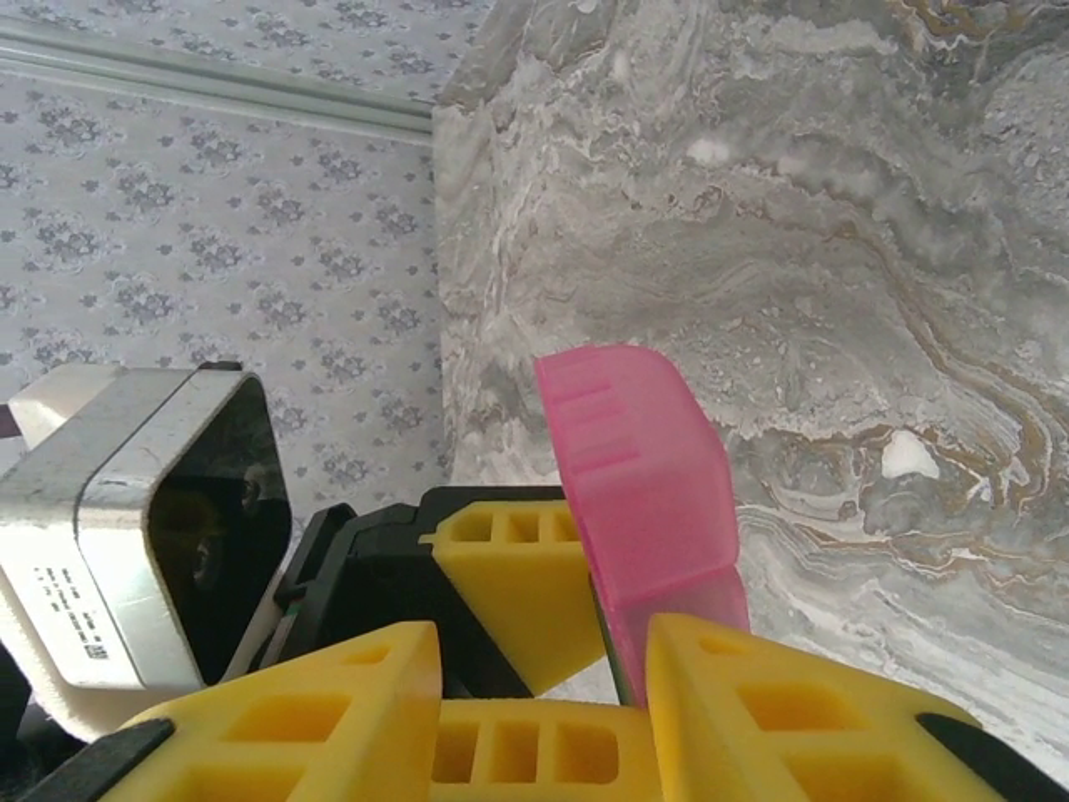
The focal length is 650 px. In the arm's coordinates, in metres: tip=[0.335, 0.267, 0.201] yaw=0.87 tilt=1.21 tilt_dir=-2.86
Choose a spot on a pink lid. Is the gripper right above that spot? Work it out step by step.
Pink lid: pixel (643, 466)
Spot straight below the gripper: (619, 638)
Offset right in the picture ≈ 0.013 m
Offset up in the picture ≈ 0.025 m
Picture right, in the arm's axes = (cos(yaw), sin(yaw)) = (cos(0.87), sin(0.87)) = (0.645, 0.764)
Picture up, in the arm's axes = (-sin(yaw), cos(yaw)) = (-0.764, 0.645)
Move = offset right × picture right + offset up × picture up = 0.013 × (0.645, 0.764) + 0.025 × (-0.764, 0.645) = (-0.011, 0.026) m
Goal = tip + move = (0.335, 0.267) + (-0.011, 0.026) = (0.324, 0.293) m
Length of the move = √((-0.011)² + 0.026²) = 0.028 m
Lined up (within 0.02 m)? 0.028 ≥ 0.02, so no
